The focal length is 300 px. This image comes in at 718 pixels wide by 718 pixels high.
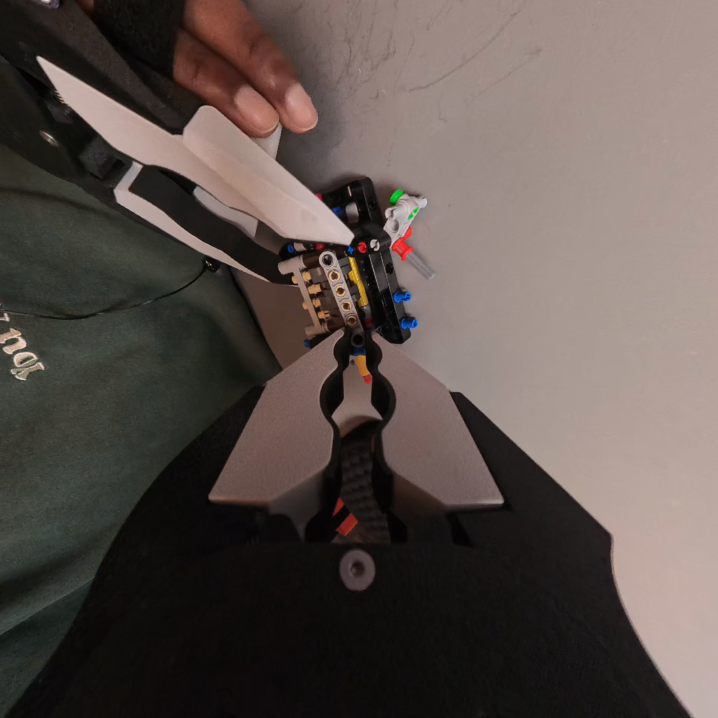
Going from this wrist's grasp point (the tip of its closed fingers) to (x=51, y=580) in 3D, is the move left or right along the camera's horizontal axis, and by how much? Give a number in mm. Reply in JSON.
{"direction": "left", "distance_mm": 223}

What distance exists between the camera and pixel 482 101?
0.105m

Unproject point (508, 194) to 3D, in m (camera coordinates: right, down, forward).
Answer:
(0.056, -0.062, 0.114)

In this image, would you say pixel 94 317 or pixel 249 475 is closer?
pixel 249 475

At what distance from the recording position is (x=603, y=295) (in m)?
0.109

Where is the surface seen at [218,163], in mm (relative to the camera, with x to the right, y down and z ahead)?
(-47, -65, 100)

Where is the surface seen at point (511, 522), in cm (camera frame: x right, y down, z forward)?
(3.0, 3.3, 6.0)

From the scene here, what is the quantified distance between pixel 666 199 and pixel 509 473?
0.305 feet

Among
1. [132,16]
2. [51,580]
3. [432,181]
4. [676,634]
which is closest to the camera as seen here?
[132,16]

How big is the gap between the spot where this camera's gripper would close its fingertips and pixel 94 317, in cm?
20.9

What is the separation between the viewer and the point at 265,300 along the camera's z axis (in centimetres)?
28.5

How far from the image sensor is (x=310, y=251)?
154 mm

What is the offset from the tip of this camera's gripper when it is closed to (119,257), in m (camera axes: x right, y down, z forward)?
(-0.186, -0.065, 0.082)

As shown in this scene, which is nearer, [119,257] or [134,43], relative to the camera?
[134,43]

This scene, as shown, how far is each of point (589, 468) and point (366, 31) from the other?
213mm

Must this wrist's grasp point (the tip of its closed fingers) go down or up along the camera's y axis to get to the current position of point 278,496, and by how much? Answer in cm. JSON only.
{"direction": "down", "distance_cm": 4.4}

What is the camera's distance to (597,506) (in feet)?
0.498

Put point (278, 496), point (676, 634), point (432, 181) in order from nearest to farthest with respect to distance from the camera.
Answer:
point (278, 496)
point (432, 181)
point (676, 634)

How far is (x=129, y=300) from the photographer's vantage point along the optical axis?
23.8cm

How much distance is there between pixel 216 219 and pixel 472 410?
0.159m

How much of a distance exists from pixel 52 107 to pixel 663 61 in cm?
18.4

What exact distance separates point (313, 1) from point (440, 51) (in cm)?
6.7

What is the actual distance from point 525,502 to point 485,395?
4.25 inches

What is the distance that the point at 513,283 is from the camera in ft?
0.419

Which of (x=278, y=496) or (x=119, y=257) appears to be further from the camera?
(x=119, y=257)

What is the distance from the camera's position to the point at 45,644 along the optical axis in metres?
0.224

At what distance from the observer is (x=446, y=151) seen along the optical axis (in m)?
0.121
